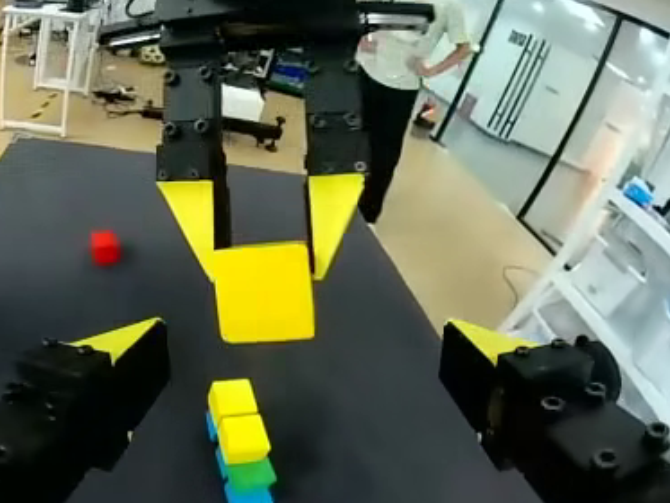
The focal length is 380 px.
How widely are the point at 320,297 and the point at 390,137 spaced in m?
1.414

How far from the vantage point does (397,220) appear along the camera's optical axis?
2.418m

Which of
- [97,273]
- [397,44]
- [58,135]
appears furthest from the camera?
[58,135]

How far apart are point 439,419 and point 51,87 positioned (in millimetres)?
2954

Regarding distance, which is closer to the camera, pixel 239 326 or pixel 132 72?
pixel 239 326

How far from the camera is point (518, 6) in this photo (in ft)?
9.516

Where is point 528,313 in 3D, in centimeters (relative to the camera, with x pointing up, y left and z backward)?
(-30.1, -85.4, -151.8)

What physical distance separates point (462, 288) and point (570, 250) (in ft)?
2.736

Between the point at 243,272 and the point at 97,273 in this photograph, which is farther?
the point at 97,273

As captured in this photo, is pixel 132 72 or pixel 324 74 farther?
pixel 132 72

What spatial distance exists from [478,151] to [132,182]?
12.209 feet

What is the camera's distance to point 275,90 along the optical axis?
3449 mm

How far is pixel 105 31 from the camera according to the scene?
11.5 centimetres

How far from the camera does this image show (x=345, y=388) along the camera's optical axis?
0.426m

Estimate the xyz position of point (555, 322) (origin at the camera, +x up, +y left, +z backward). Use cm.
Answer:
(-33.8, -94.3, -142.1)

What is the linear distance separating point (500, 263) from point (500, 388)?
105.43 inches

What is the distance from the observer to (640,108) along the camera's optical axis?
1994 mm

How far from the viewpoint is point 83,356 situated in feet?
0.227

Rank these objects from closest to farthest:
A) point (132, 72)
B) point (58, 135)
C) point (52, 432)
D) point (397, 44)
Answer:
point (52, 432) < point (397, 44) < point (58, 135) < point (132, 72)

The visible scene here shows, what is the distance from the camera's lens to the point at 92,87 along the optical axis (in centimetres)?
214.0

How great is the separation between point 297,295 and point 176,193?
52 millimetres

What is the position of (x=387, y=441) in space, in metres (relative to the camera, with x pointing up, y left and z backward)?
(-0.215, -0.059, -0.387)

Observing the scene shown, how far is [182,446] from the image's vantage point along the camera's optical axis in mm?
298
